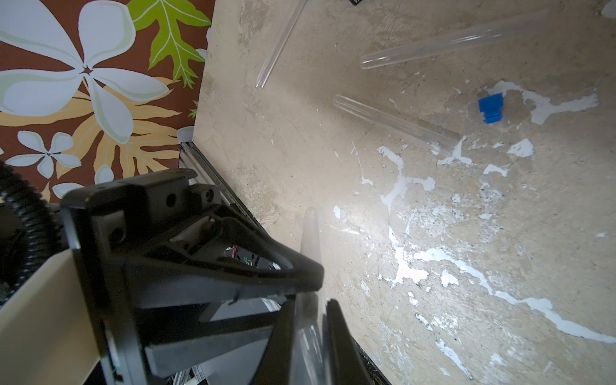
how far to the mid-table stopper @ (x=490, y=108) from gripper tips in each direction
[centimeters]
15.1 to the right, then 6.6 up, then 12.8 forward
